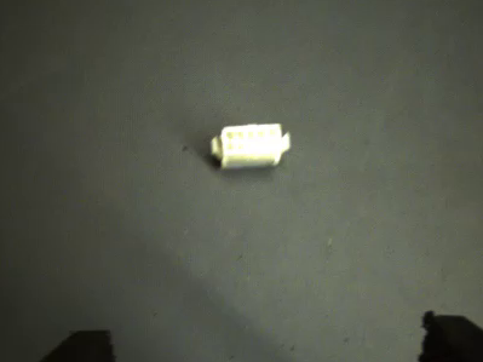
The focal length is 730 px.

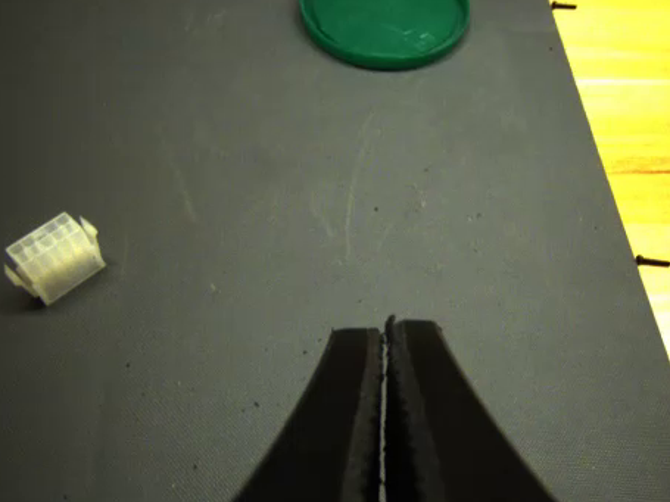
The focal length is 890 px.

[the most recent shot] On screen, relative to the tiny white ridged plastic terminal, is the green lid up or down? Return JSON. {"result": "up"}
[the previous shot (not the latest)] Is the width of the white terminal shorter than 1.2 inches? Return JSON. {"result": true}
